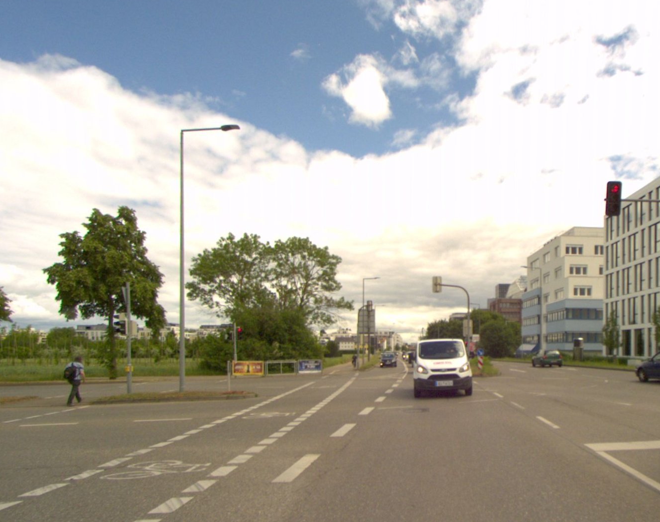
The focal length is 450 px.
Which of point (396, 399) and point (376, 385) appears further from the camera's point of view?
point (376, 385)

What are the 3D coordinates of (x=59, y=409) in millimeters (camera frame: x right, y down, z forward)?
(-9362, 5409, 17913)

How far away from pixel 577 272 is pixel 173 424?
7089 centimetres

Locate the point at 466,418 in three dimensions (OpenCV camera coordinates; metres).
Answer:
(3.20, 3.66, 9.92)

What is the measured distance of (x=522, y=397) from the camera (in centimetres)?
1357

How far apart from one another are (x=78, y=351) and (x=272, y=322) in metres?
37.0

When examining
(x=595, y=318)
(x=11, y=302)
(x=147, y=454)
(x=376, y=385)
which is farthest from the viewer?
(x=595, y=318)

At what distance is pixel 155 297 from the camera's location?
3297 centimetres

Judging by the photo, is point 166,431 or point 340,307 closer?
point 166,431

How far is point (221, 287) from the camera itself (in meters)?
51.5

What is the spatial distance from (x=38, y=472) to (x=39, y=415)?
10.3 meters

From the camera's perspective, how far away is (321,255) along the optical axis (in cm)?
4525

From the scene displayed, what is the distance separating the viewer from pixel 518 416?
9.66 m

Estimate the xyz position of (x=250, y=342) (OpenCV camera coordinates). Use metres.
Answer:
(-5.95, 6.45, 37.19)

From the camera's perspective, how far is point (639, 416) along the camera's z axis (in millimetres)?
8610

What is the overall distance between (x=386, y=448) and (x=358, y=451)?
1.66 feet

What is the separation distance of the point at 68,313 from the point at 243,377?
10862mm

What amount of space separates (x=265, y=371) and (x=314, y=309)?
69.0 ft

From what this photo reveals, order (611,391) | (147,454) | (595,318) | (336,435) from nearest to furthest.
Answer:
(147,454) → (336,435) → (611,391) → (595,318)

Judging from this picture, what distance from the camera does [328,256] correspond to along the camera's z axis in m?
46.7

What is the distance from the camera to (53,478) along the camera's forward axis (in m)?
7.32

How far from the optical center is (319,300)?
1828 inches

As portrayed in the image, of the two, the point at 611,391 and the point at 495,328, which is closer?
the point at 611,391
